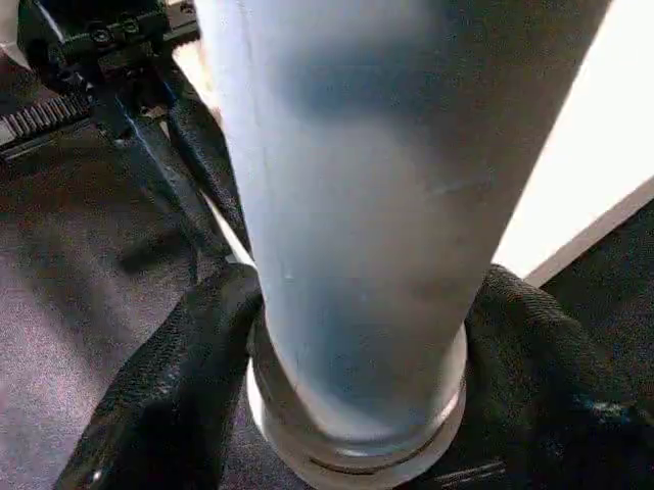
### What's the distance from my viewpoint to the spot at pixel [362, 457], in inches?
3.7 inches or so.

### I'm wondering how far the spot at pixel [355, 461] is from the spot at pixel [305, 439]. Answer in inches.
Looks like 0.5 inches.

### Less than 2.4 inches between the lens and the spot at pixel [368, 443]?
No.

### How much is the distance from the spot at pixel [362, 457] to the spot at pixel [389, 466], in inches?
I'd say 0.3 inches.

### Not the pixel distance, the real one: how far is the spot at pixel [315, 470] from the spot at pixel [368, 443], in inches?
Looks like 0.6 inches.

### Estimate depth: the spot at pixel [305, 439]. Answer in inches.
Maybe 3.6 inches.

### What is the depth value of the spot at pixel [315, 470], in inches?
The depth is 3.7 inches.

